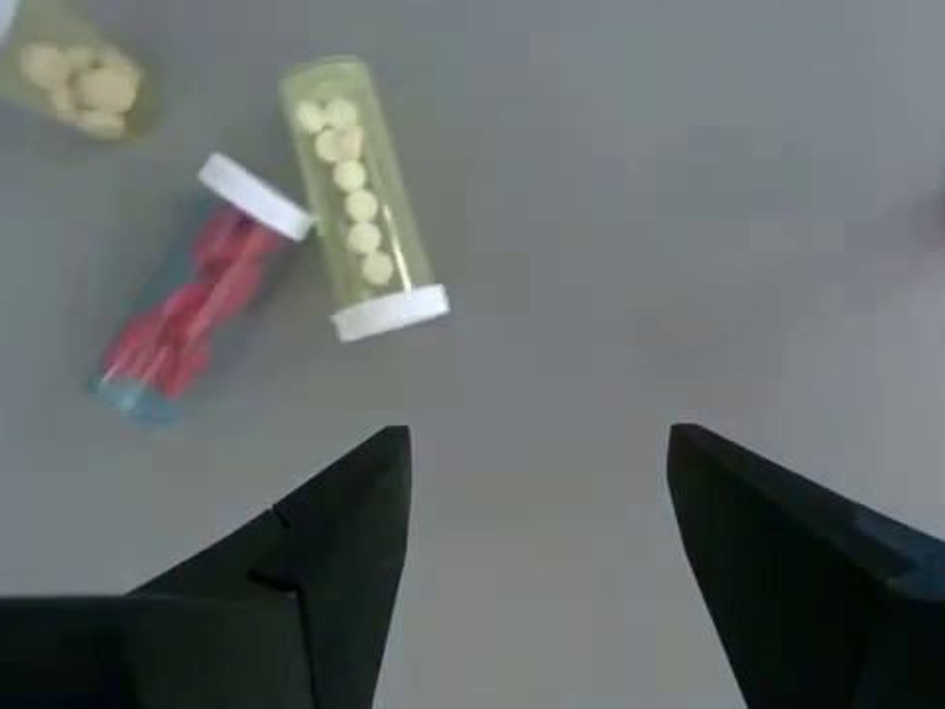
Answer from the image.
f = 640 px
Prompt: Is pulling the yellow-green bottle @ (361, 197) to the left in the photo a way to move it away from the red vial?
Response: No.

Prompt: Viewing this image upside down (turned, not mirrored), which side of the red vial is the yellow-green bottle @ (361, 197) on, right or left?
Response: Left.

